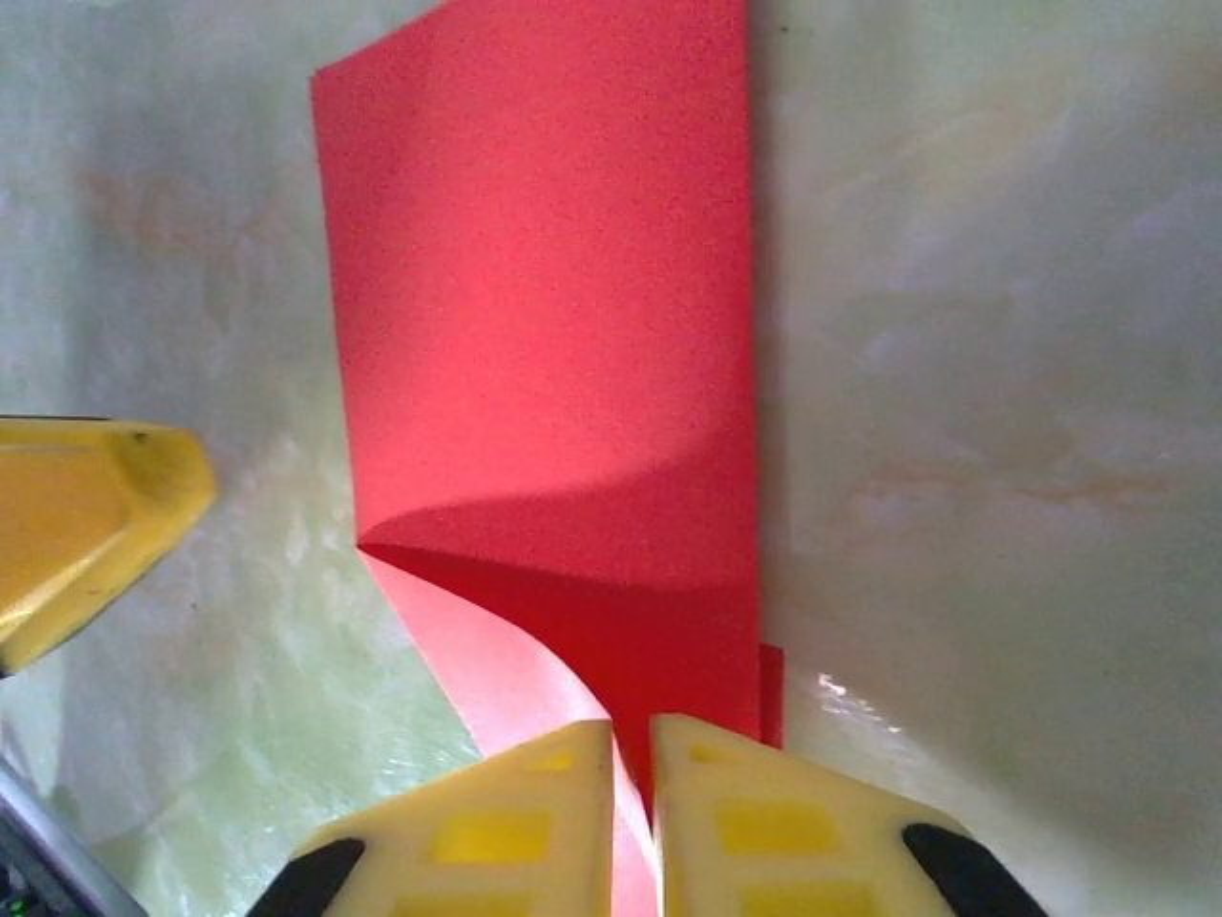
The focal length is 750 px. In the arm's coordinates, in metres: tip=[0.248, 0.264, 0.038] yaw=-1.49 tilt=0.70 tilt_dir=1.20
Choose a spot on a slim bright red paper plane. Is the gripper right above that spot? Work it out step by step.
Slim bright red paper plane: at (537, 182)
Spot straight below the gripper: (723, 683)
Offset right in the image ≈ -0.031 m
Offset up in the image ≈ 0.076 m
Image right, in the arm's axes = (cos(yaw), sin(yaw)) = (cos(-1.49), sin(-1.49)) = (0.081, -0.997)
Image up, in the arm's axes = (-sin(yaw), cos(yaw)) = (0.997, 0.081)
Move = offset right * image right + offset up * image up = -0.031 * (0.081, -0.997) + 0.076 * (0.997, 0.081) = (0.073, 0.037) m
Goal = tip + move = (0.248, 0.264) + (0.073, 0.037) = (0.321, 0.301) m
Length of the move = sqrt(0.073^2 + 0.037^2) = 0.082 m
Lined up (within 0.02 m)? 0.082 >= 0.02, so no
